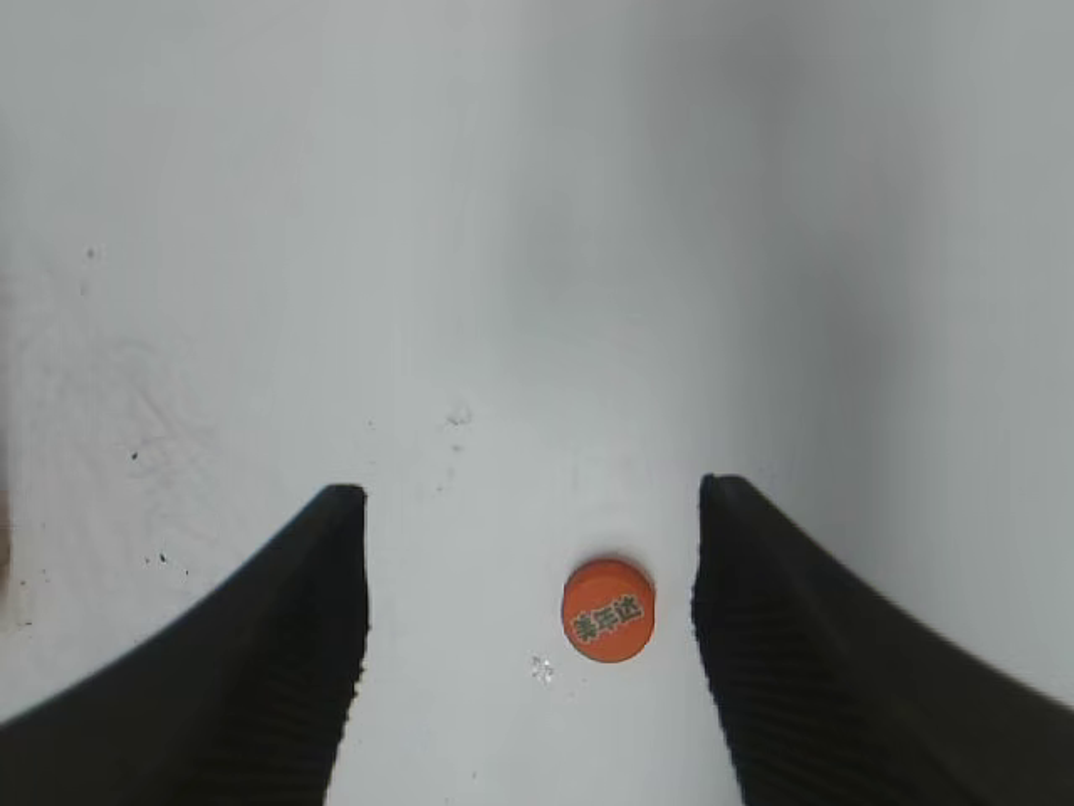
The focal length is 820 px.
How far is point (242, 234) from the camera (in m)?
0.267
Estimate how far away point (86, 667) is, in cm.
28.9
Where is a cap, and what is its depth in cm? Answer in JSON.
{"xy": [606, 613], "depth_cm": 25.4}
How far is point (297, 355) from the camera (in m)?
0.270
